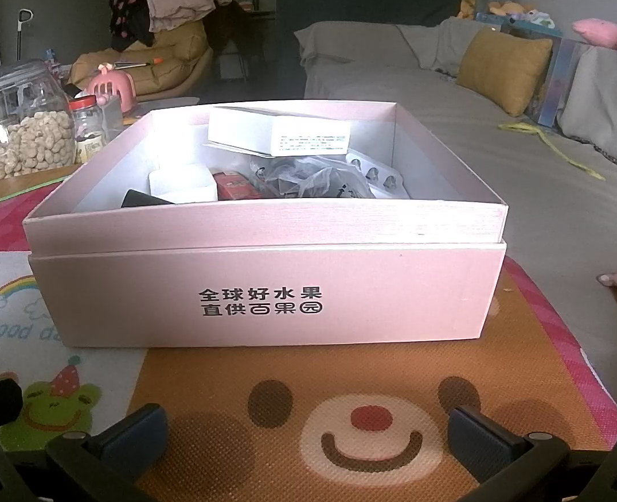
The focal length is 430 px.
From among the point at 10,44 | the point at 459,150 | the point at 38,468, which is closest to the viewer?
the point at 38,468

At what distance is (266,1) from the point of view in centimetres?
367.1

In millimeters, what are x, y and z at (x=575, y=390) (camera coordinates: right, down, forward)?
(120, 58, 156)

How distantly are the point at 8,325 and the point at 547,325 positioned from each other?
0.293 metres

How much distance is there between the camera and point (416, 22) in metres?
1.968

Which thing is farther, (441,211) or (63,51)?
(63,51)

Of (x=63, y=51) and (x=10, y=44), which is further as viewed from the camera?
(x=63, y=51)

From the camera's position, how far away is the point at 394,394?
6.33 inches

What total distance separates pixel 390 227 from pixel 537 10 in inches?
69.27

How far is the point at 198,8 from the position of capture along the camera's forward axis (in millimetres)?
2138

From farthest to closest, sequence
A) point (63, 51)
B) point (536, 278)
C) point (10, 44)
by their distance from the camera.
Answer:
point (63, 51)
point (10, 44)
point (536, 278)

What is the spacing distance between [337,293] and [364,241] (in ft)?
0.080

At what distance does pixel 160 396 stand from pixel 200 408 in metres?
0.019

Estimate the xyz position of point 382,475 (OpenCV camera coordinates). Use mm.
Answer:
(26, 75, 129)

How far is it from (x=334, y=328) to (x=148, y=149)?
7.97 inches

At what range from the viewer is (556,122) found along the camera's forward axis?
3.457 ft

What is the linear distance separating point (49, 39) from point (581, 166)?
150.46 inches

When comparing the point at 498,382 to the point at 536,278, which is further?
the point at 536,278

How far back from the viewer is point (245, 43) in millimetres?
3212

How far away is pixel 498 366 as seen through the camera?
0.563ft

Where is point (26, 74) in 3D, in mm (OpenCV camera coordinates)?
(-475, -320, 573)

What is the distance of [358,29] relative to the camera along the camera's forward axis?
1.859 meters

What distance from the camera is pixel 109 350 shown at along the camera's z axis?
0.181 meters
